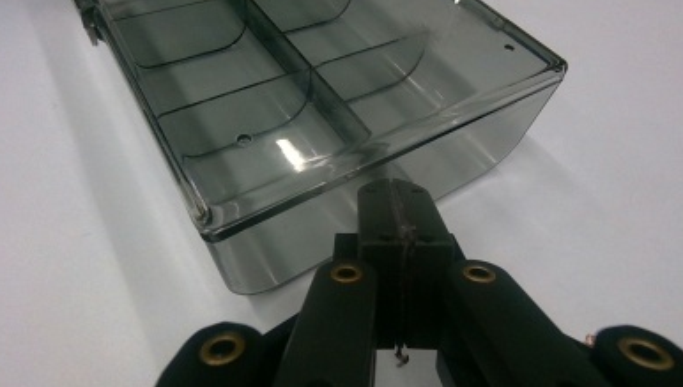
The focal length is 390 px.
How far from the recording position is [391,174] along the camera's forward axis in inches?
3.65

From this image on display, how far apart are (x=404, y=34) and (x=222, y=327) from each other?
0.16 metres

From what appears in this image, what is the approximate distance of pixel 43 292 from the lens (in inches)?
4.58

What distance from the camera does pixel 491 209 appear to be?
0.482ft

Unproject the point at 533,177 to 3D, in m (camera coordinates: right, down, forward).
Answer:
(0.081, -0.007, 0.159)

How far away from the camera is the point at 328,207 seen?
3.79 inches

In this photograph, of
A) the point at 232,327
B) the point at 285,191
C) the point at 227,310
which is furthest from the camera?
the point at 227,310

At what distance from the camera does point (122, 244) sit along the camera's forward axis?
127 mm

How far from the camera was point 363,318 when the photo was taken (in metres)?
0.06

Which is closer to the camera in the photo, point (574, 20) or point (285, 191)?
point (285, 191)

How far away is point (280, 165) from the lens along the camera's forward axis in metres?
0.15

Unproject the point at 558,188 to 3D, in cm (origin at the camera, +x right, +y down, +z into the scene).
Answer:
(9.0, -0.2, 15.7)

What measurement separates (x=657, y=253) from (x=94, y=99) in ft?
0.77

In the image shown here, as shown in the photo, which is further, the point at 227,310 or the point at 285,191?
the point at 227,310

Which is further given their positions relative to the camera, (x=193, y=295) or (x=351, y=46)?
(x=351, y=46)

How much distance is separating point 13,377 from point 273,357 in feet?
0.30

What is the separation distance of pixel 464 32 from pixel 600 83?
106 mm

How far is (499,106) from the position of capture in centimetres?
11.4

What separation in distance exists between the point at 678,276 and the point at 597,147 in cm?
6.4

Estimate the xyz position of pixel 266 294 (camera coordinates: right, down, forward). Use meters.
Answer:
(-0.023, 0.032, 0.121)

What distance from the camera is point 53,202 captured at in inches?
5.29

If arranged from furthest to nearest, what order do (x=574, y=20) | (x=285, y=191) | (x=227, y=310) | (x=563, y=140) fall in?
1. (x=574, y=20)
2. (x=563, y=140)
3. (x=227, y=310)
4. (x=285, y=191)
